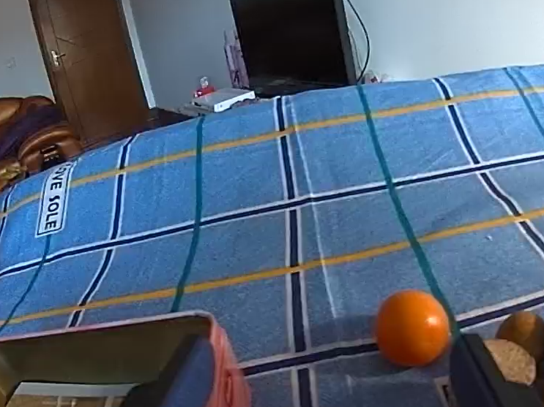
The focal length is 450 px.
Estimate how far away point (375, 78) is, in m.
1.59
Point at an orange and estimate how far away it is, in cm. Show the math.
Position in the image: (409, 322)
Edge pixels: (412, 290), (412, 366)
Span in pixels = 366 - 290 = 76 px
Real span ~ 3.5 cm
Depth = focal length * real span / span in pixels = 450 * 3.5 / 76 = 20.7 cm
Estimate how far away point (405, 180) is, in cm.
35.2
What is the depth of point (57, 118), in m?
2.95
